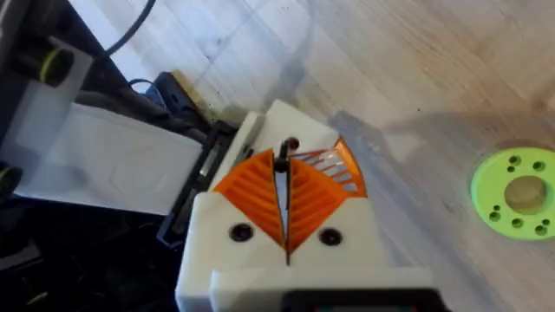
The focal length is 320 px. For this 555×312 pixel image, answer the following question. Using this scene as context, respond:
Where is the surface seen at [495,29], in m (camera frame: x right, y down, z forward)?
(0.210, -0.120, 0.310)

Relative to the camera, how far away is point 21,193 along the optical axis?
16.6cm

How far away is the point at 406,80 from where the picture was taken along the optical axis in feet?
1.131

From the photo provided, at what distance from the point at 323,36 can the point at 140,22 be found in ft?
0.652

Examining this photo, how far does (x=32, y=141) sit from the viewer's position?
0.161m

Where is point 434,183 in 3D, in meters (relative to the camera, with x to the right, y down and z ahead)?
(0.166, 0.035, 0.344)

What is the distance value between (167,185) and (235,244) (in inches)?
3.84

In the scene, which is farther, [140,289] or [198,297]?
[140,289]

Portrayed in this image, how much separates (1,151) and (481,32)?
0.391 m

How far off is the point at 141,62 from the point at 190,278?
1.444 ft

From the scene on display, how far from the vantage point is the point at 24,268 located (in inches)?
55.91

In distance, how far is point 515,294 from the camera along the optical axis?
325 millimetres

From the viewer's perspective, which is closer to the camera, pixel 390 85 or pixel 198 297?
pixel 198 297

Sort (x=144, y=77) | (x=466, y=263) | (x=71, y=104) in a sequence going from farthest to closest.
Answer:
(x=144, y=77)
(x=466, y=263)
(x=71, y=104)

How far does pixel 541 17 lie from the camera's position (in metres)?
0.296

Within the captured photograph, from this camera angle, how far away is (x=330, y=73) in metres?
0.375

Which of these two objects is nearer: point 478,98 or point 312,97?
point 478,98

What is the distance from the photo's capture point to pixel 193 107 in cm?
44.7

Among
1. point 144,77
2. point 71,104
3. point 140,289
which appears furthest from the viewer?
point 140,289

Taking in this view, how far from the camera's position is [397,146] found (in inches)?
13.96

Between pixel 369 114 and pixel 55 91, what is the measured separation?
296mm

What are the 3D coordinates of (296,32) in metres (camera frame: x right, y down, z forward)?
(0.018, -0.145, 0.387)

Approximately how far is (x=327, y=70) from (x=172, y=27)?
240 mm
